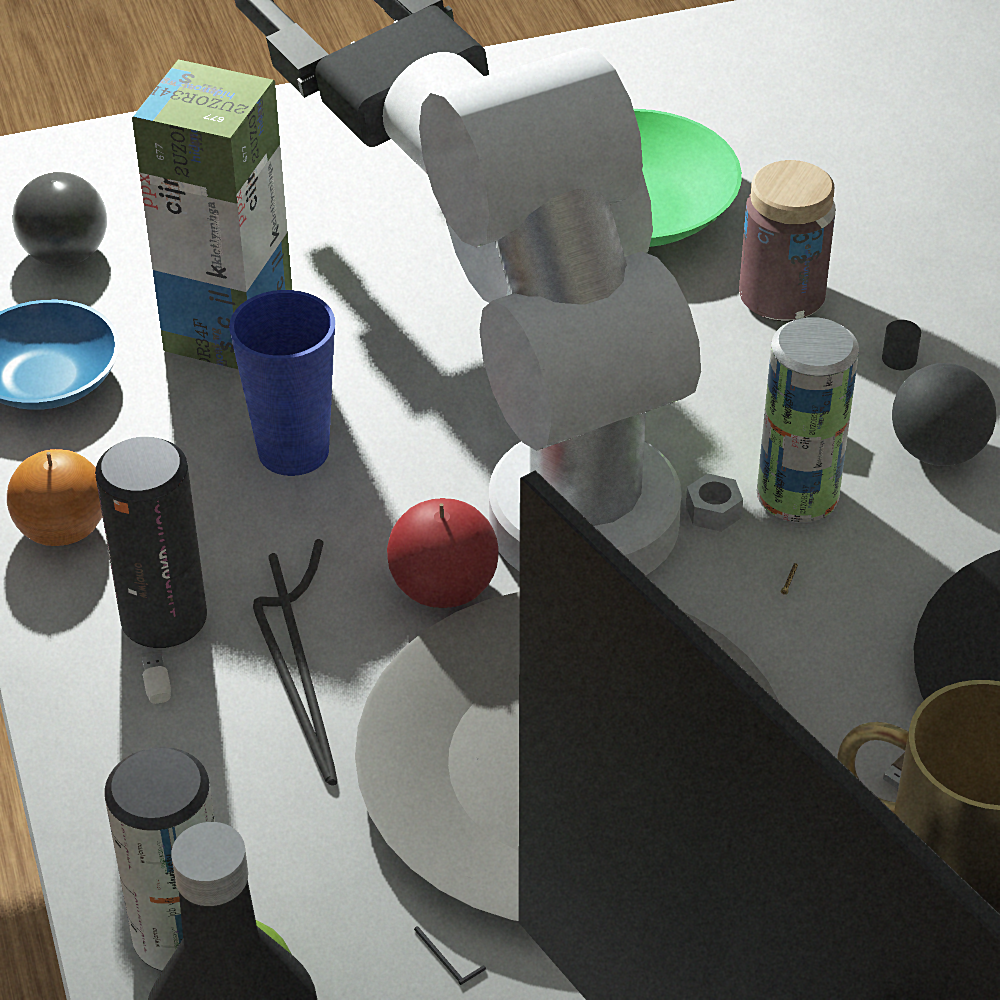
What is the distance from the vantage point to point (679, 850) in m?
1.02

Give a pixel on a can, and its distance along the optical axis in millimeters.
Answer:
(152, 541), 1390 millimeters

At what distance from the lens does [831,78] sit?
1.88 metres

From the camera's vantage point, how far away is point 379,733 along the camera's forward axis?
139.3cm

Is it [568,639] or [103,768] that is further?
[103,768]

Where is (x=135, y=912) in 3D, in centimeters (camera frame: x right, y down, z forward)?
(-19.1, 21.7, 126.1)

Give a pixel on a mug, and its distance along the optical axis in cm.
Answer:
[961,765], 134.5 cm

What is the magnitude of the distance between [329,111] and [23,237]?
0.943 feet

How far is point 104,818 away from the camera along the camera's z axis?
1.37 m

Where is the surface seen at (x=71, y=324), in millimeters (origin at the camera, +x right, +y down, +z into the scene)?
(-295, -121, 1653)

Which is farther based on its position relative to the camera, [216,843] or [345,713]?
[345,713]

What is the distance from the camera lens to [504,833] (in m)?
1.35

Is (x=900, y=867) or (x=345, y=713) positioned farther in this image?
(x=345, y=713)

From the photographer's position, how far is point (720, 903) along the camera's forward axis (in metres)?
1.01

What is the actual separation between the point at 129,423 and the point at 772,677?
469 mm

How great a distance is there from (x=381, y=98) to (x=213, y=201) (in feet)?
0.43

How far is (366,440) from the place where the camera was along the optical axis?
159.0cm

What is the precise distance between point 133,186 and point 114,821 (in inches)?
27.68

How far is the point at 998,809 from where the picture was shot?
4.054 feet
